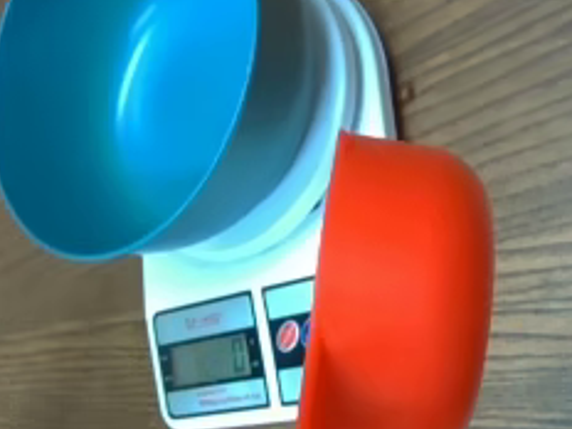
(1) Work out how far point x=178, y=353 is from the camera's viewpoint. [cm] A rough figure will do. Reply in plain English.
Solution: It's roughly 40 centimeters from the lens.
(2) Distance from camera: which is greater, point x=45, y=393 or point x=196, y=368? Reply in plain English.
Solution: My answer is point x=45, y=393.
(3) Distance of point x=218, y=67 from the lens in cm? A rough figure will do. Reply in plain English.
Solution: It's about 39 centimeters away.
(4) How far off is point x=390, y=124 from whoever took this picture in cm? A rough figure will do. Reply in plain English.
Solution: 35 centimeters from the camera.
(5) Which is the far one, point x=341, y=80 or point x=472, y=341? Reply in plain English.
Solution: I think point x=341, y=80.
